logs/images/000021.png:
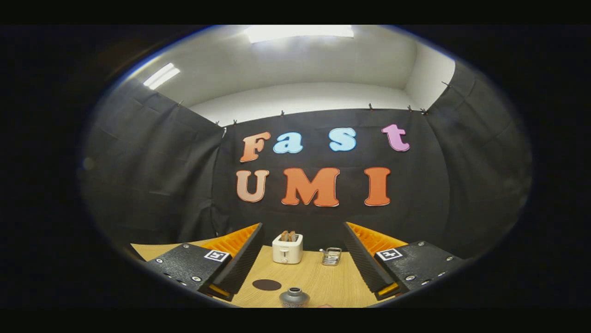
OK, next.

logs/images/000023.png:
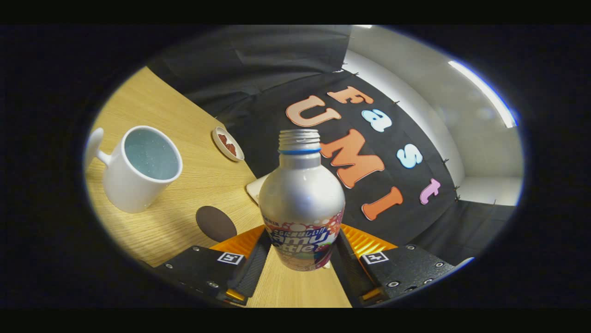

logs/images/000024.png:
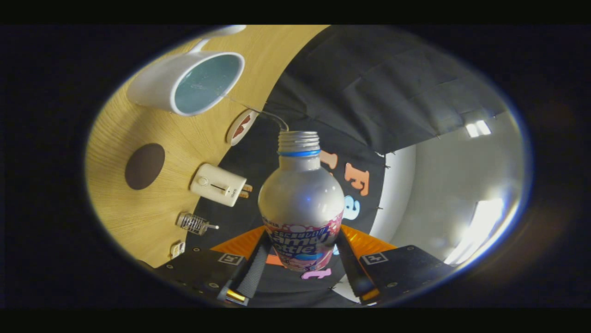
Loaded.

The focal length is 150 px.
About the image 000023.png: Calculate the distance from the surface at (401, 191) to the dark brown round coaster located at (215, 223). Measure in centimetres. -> 95.2cm.
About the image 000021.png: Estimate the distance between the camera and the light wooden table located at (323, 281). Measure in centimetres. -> 46.6cm.
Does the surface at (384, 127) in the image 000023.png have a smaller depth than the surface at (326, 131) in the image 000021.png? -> Yes.
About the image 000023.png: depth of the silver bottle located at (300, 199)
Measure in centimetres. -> 9.3cm.
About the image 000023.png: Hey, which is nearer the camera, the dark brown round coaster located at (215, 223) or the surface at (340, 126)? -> The dark brown round coaster located at (215, 223).
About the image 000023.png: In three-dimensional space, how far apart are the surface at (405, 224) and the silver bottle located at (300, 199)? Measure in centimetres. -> 100.4cm.
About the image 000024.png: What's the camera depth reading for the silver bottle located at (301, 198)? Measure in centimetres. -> 9.3cm.
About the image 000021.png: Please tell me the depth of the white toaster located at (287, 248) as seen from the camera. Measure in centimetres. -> 65.0cm.
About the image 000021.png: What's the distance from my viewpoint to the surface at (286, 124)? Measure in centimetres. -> 114.2cm.
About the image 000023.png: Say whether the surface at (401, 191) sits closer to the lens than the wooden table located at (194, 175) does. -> No.
